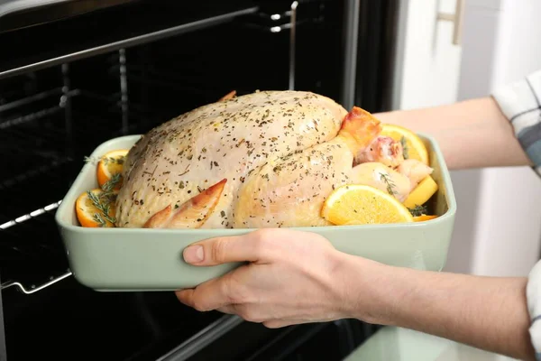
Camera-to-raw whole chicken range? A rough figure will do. 101 centimetres
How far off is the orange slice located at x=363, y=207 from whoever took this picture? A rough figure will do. 100 centimetres
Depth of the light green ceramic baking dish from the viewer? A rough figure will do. 97 centimetres
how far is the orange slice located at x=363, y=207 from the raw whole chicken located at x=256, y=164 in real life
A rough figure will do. 10 centimetres
